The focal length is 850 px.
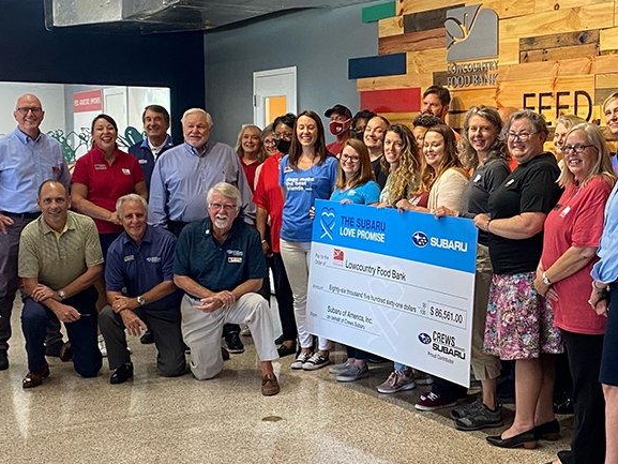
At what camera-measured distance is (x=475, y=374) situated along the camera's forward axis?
431 cm

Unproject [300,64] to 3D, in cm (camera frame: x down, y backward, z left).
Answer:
(-168, -851, 9)

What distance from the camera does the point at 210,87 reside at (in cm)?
1007

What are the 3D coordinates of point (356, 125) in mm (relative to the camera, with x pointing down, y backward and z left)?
(-764, -6098, -339)

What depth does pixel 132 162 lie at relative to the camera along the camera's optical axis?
6.18m

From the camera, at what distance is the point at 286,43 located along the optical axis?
8731 millimetres

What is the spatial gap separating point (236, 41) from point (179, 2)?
2350 mm

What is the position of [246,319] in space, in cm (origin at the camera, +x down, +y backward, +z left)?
(53, -511, 38)

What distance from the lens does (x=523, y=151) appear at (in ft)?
12.6

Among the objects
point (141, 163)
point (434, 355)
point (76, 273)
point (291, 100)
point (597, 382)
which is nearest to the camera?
point (597, 382)

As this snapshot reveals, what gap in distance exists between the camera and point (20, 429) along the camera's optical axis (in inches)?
170

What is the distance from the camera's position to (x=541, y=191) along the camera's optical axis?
376cm

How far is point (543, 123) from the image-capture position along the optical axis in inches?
153

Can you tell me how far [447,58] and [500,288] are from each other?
10.0 feet

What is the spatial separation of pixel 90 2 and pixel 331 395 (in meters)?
5.28

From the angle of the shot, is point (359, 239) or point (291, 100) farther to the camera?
point (291, 100)

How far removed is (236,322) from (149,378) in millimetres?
672

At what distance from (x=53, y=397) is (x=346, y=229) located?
198cm

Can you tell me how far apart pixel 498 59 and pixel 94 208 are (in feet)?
10.0

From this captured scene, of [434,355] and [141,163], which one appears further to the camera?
[141,163]

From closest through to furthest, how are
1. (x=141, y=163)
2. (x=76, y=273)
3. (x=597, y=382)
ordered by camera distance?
(x=597, y=382) → (x=76, y=273) → (x=141, y=163)

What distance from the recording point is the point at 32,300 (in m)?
5.20

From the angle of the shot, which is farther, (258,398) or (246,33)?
(246,33)
